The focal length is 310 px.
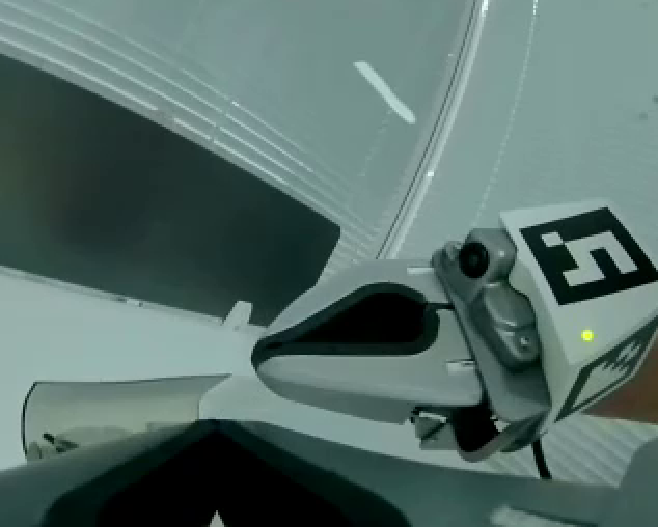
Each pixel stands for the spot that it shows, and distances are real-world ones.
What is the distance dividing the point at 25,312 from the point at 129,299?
5.92 inches

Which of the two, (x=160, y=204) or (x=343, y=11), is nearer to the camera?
(x=160, y=204)

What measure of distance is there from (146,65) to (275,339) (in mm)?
391

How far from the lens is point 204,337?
1.356 feet

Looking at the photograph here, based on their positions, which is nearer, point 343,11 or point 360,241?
point 343,11

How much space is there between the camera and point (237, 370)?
382 mm

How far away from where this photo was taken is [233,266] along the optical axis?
1.531 ft

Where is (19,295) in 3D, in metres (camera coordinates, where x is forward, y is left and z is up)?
(0.226, 0.325, -0.035)

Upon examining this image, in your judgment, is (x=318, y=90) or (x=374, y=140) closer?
(x=318, y=90)

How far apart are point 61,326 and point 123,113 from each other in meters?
0.252

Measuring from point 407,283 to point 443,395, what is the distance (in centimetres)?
6.8

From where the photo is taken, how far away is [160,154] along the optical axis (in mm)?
329

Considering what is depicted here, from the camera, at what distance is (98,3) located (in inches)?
9.60

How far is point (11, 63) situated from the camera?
0.174m

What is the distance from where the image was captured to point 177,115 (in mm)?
368

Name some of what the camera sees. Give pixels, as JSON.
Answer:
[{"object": "case", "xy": [98, 413]}]

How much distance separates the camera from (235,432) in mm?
91

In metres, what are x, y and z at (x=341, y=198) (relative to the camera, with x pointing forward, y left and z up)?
(0.661, -0.028, 0.134)
